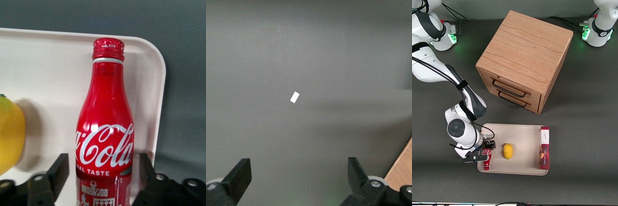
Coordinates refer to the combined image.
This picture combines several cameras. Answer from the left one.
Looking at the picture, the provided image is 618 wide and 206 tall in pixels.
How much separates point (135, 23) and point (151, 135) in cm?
12.1

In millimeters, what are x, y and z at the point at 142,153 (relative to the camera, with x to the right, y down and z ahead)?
(34, 44, 140)

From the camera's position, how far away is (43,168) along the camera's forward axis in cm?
19.6

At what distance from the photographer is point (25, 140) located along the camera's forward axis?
200 millimetres

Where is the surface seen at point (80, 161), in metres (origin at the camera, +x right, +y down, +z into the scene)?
(-0.018, 0.048, 0.137)

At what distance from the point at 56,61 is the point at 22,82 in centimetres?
4.9

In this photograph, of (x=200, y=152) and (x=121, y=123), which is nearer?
(x=121, y=123)

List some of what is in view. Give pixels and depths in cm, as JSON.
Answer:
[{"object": "bottle", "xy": [105, 128], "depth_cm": 13.1}]

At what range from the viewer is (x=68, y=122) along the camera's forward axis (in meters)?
0.190

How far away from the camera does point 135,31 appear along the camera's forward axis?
17.6 centimetres

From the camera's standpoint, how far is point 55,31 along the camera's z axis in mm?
185

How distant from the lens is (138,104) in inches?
6.88

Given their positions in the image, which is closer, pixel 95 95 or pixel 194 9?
pixel 95 95

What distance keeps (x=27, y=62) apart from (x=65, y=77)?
51 mm

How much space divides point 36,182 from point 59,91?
4.31 inches

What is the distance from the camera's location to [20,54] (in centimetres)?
20.0

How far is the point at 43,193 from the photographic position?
0.273ft

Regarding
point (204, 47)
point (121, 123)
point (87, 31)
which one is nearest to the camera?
point (121, 123)
